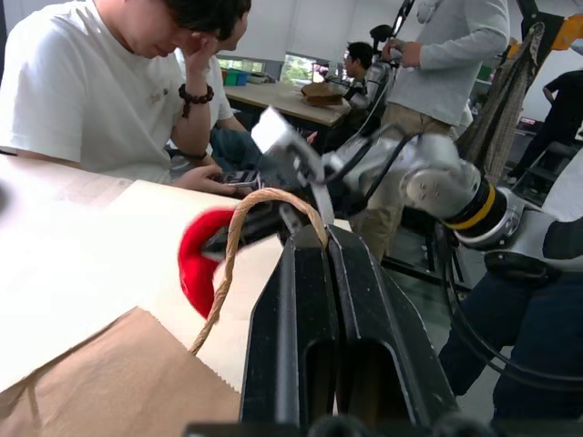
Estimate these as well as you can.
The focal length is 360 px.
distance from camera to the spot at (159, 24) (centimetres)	65
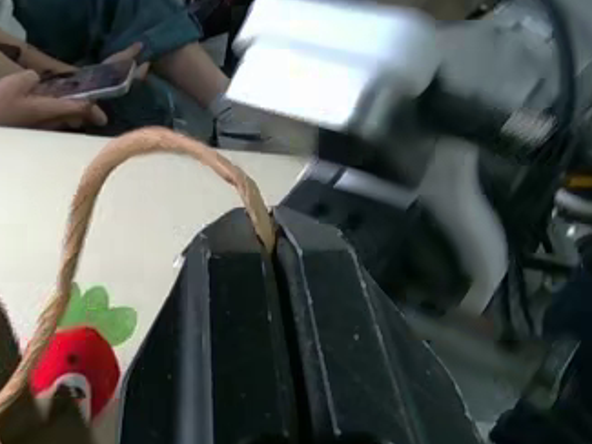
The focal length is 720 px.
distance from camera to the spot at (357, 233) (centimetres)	20
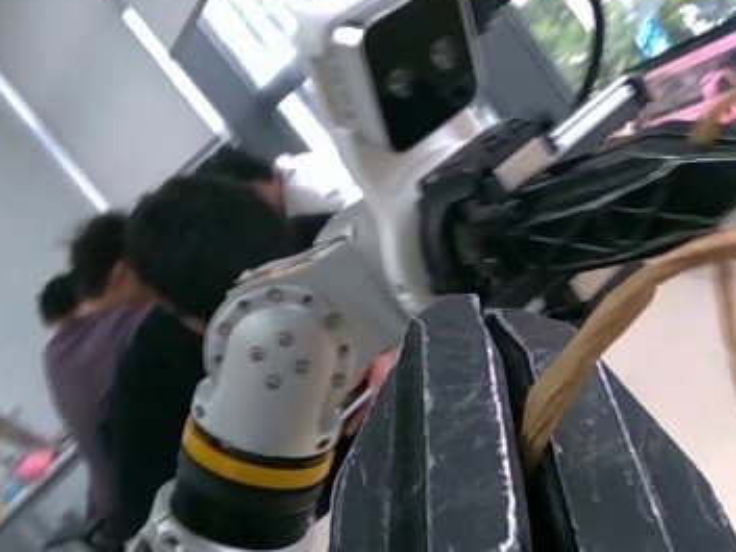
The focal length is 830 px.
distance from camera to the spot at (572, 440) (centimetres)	7
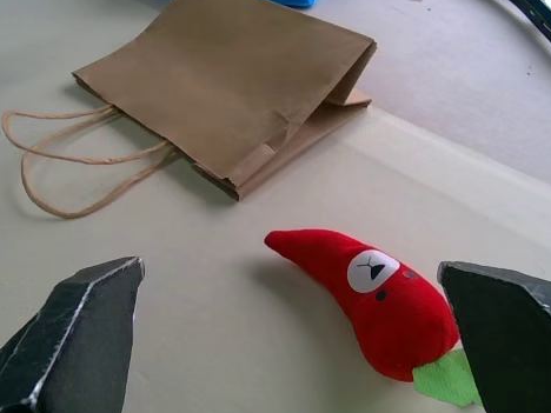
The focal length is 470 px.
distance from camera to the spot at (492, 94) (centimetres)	36
